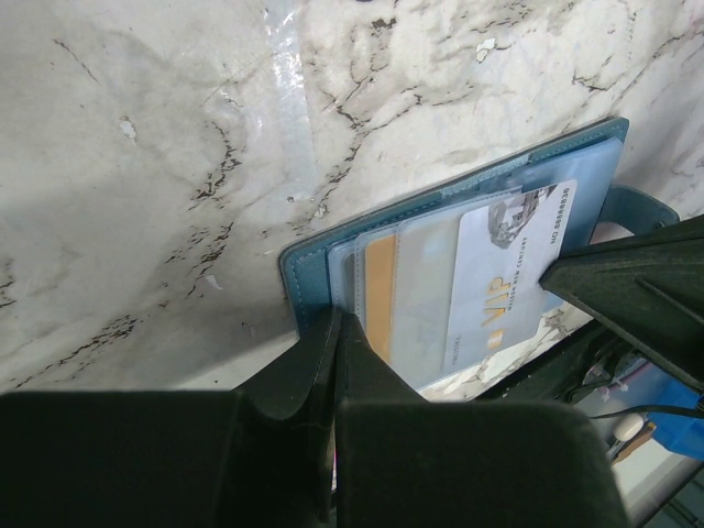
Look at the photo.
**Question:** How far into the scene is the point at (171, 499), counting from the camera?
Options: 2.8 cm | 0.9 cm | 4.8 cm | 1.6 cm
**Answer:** 2.8 cm

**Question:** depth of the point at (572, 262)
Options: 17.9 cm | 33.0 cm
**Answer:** 17.9 cm

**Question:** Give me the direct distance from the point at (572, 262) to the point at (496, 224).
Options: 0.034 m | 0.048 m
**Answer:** 0.048 m

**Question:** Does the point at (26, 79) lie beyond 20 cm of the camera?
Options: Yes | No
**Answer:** No

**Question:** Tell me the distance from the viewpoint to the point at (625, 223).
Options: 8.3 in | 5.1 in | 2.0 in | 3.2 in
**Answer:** 8.3 in

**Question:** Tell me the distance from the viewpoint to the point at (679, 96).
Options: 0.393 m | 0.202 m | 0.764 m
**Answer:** 0.202 m

